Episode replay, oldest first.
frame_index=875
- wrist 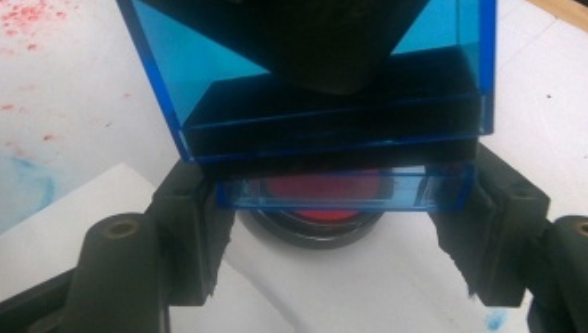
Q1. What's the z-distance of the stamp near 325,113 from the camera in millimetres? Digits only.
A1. 67

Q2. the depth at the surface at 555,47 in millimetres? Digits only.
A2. 282

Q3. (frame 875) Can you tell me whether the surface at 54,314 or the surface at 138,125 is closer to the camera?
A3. surface at 54,314

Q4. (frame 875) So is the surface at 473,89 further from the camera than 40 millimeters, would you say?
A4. yes

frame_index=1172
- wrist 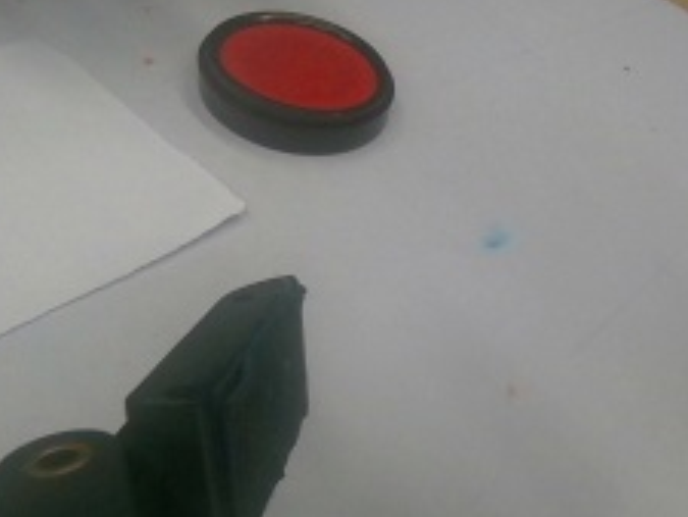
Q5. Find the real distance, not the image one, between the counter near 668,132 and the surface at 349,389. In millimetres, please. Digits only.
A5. 209

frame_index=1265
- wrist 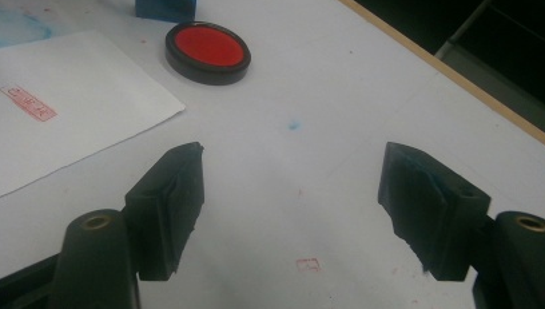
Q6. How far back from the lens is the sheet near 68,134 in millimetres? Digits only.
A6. 161

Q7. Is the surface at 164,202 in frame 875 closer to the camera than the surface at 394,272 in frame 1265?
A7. yes

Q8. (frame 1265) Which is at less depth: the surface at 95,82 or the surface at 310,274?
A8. surface at 310,274

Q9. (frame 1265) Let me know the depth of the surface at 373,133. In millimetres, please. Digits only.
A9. 254

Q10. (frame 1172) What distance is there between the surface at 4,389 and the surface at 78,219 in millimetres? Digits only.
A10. 56

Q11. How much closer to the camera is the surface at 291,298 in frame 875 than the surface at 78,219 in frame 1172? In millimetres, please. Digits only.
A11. 50

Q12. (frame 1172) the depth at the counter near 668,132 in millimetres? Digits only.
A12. 290

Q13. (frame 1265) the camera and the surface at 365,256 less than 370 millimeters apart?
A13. yes

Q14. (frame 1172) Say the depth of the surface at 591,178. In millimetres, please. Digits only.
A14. 255

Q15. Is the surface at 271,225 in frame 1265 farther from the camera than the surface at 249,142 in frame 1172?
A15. no

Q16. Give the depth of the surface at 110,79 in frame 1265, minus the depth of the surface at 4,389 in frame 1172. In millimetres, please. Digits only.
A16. 33

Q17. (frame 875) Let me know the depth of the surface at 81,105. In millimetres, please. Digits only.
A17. 192

